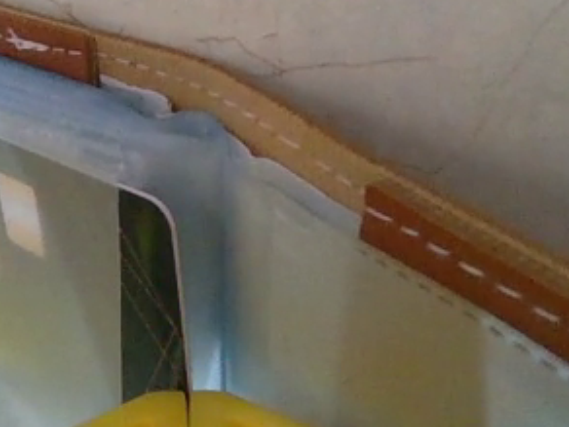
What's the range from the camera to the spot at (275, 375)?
91 millimeters.
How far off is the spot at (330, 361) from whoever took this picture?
85 millimeters.
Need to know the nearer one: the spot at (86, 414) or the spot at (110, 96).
The spot at (110, 96).
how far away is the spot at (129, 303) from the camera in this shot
96 millimeters.
